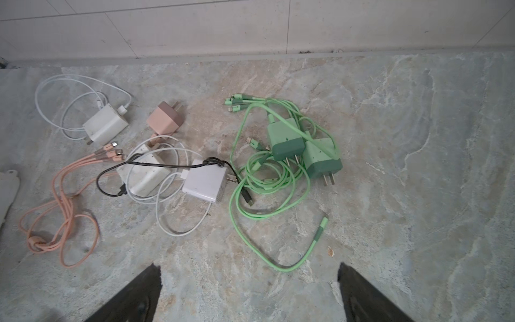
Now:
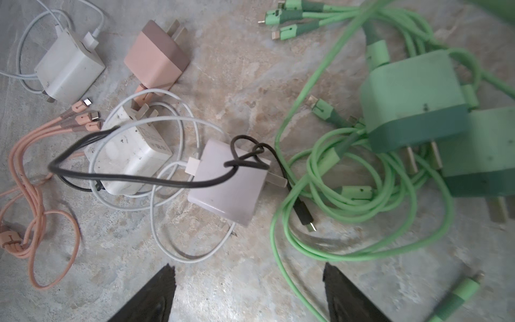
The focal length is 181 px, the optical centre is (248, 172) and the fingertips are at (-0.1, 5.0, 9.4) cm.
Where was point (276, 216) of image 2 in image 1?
[231, 197]
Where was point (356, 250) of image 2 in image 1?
[274, 211]
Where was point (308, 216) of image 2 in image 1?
[249, 196]
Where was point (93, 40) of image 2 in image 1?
[124, 109]
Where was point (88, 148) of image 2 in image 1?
[119, 167]
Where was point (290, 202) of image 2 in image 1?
[238, 189]
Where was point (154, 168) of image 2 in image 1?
[160, 179]
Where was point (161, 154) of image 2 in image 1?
[166, 169]
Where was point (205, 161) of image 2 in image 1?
[192, 170]
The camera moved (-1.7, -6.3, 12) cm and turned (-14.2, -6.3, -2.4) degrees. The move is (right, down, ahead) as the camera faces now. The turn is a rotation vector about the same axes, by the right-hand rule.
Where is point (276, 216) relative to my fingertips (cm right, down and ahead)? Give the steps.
Same point in image 1: (231, 197)
Lens distortion: small
Without the rotation = (231, 197) rotated by (14.2, 6.3, 2.4) degrees = (251, 152)
Parallax in y = 152 - 216 = -64 px
Pixels from centre = 152 - 172 = -20 px
Depth = (focal length * move down - pixels from centre * move ahead) / parallax = (181 * (-6.3) - (-20) * 12) / (-64) = (-1140.3 - (-240)) / (-64) = -900.3 / (-64) = 14.1 cm
Right of the camera ~ 2.2 cm
Down from the camera ~ 3.2 cm
Offset = (right, down, depth) - fingertips = (2.2, 3.2, 14.1) - (-0.1, 5.0, 9.4) = (2.3, -1.8, 4.7) cm
Is that point where the fingertips would close? no
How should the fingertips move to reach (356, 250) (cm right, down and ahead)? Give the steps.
Same point in image 1: (274, 211)
Lens distortion: small
Without the rotation = (274, 211) rotated by (14.2, 6.3, 2.4) degrees = (293, 167)
Parallax in y = 167 - 250 = -83 px
Pixels from centre = 167 - 172 = -5 px
Depth = (focal length * move down - pixels from centre * move ahead) / parallax = (181 * (-6.3) - (-5) * 12) / (-83) = (-1140.3 - (-60)) / (-83) = -1080.3 / (-83) = 13.0 cm
Right of the camera ~ 7.8 cm
Down from the camera ~ 5.2 cm
Offset = (right, down, depth) - fingertips = (7.8, 5.2, 13.0) - (-0.1, 5.0, 9.4) = (7.9, 0.2, 3.6) cm
Is that point where the fingertips would close? no
